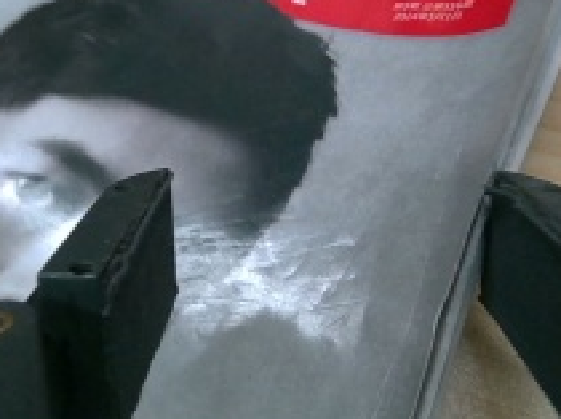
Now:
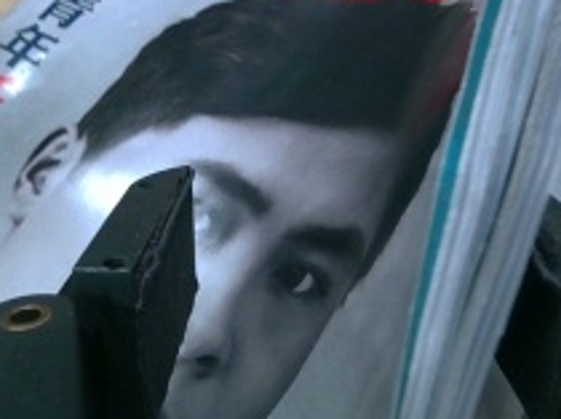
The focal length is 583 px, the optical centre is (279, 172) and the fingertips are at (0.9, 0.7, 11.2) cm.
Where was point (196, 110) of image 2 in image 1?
[47, 91]
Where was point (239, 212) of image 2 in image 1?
[83, 189]
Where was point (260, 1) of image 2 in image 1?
out of view
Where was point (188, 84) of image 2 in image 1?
[42, 65]
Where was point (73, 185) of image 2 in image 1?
out of view
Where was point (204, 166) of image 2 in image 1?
[50, 145]
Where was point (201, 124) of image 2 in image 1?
[52, 104]
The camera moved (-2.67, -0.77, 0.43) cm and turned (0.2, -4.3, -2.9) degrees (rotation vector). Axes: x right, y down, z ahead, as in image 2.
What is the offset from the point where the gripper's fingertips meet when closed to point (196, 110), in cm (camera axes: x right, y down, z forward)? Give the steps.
Same point in image 1: (47, 91)
Lens distortion: small
Without the rotation = (47, 91) rotated by (-0.2, 4.3, 2.9) degrees = (101, 85)
Shift in x = 101 - 196 = -95 px
Pixels from centre = 101 - 279 = -178 px
Depth = (focal length * move right - pixels from centre * move ahead) / shift = (583 * (-2.67) - (-178) * 0.43) / (-95) = (-1556.61 - (-76.54)) / (-95) = -1480.07 / (-95) = 15.6 cm
Right of the camera = (x - centre x) * depth / focal length = (196 - 279) * 15.6 / 583 = -2.2 cm
Down from the camera = (y - centre y) * depth / focal length = (110 - 172) * 15.6 / 583 = -1.7 cm
From the fingertips = (right, down, depth) - fingertips = (-2.2, -1.7, 15.6) - (0.9, 0.7, 11.2) = (-3.1, -2.4, 4.4) cm
Between the fingers? no
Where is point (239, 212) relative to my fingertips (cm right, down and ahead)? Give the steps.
Same point in image 1: (83, 189)
Lens distortion: small
Without the rotation = (83, 189) rotated by (-0.2, 4.3, 2.9) degrees = (130, 182)
Shift in x = 130 - 239 = -109 px
Pixels from centre = 130 - 279 = -149 px
Depth = (focal length * move right - pixels from centre * move ahead) / shift = (583 * (-2.67) - (-149) * 0.43) / (-109) = (-1556.61 - (-64.07)) / (-109) = -1492.54 / (-109) = 13.7 cm
Right of the camera = (x - centre x) * depth / focal length = (239 - 279) * 13.7 / 583 = -0.9 cm
Down from the camera = (y - centre y) * depth / focal length = (212 - 172) * 13.7 / 583 = 0.9 cm
From the fingertips = (right, down, depth) - fingertips = (-0.9, 0.9, 13.7) - (0.9, 0.7, 11.2) = (-1.8, 0.2, 2.5) cm
Between the fingers? no
